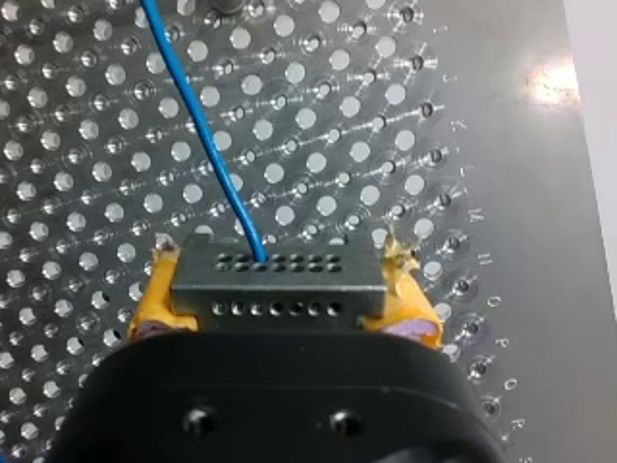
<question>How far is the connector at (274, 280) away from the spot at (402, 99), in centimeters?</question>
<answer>It's about 15.7 centimeters.</answer>
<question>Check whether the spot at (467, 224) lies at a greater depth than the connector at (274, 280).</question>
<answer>Yes.</answer>
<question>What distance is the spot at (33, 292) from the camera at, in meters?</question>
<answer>Maybe 0.285 meters.</answer>
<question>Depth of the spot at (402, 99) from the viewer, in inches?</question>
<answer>That's 10.1 inches.</answer>
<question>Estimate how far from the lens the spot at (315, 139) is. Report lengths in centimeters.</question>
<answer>Around 26.1 centimeters.</answer>
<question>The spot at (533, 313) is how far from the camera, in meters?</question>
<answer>Looks like 0.267 meters.</answer>
